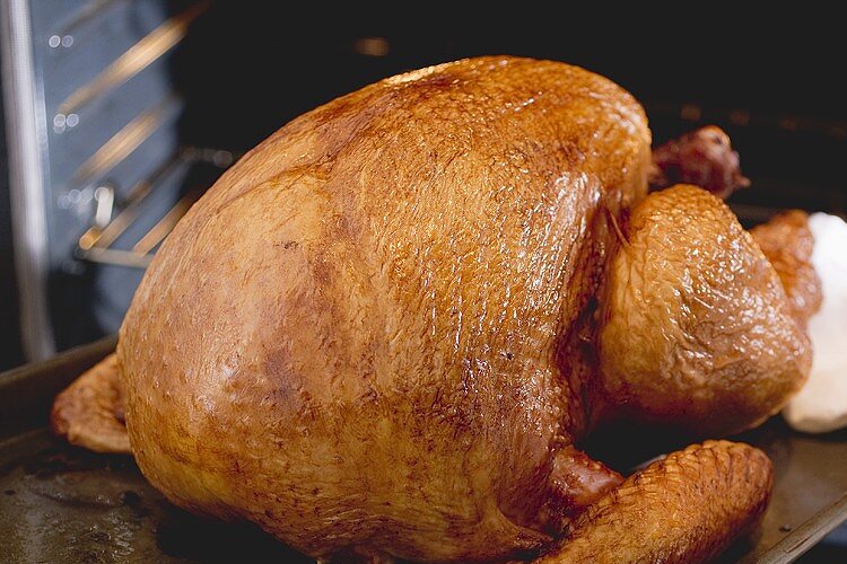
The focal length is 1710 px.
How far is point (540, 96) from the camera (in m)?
0.902
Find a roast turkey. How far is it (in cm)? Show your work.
Position in the image: (463, 343)
Endpoints: (78, 380), (805, 349)
Apparent size = √((805 - 78)² + (380 - 349)²) = 728 px
True size ≈ 36.0 cm
Depth = focal length × true size / apparent size = 1710 × 36.0 / 728 = 84.6 cm
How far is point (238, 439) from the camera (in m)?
0.817
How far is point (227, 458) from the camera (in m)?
0.822
